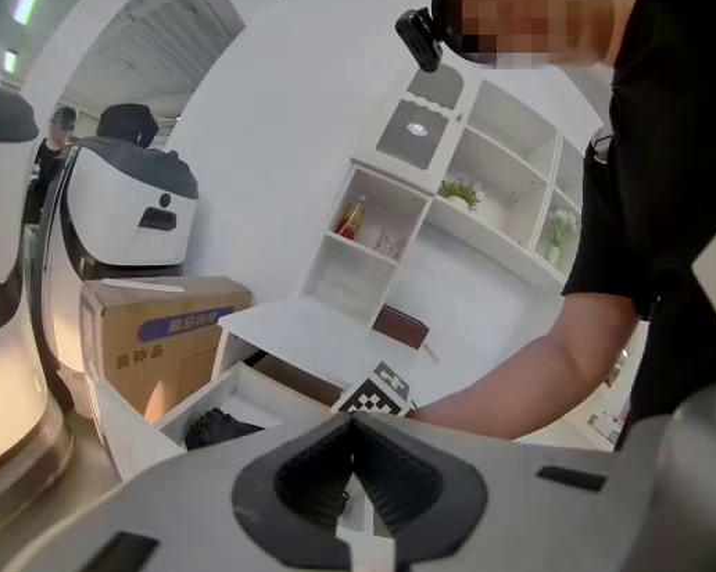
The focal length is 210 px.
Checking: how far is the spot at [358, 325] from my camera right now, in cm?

72.7 centimeters

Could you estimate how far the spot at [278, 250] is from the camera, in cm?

91.8 centimeters

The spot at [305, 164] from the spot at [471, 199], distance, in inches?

28.6 inches

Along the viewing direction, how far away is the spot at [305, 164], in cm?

89.3 centimeters

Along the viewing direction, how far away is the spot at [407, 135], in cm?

62.8 centimeters

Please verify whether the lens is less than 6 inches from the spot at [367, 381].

Nope

